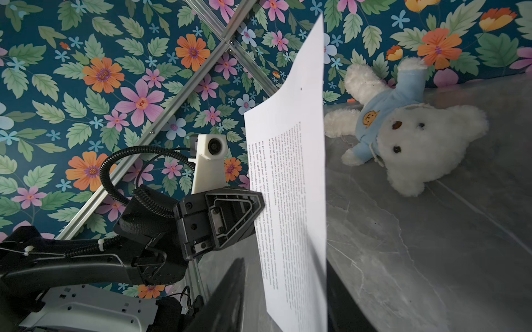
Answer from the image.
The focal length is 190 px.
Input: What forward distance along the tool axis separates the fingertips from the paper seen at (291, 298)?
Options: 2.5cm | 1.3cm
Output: 2.5cm
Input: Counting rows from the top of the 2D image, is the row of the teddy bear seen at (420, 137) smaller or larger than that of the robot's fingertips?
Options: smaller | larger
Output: smaller
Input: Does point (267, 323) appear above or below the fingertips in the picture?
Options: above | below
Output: below
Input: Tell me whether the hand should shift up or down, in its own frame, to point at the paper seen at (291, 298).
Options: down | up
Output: down
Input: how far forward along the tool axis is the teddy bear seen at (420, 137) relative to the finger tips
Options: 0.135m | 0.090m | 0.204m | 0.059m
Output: 0.204m
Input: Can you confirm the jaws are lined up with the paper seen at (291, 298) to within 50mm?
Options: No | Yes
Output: No
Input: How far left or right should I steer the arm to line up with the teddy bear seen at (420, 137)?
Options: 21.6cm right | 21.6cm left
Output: 21.6cm right
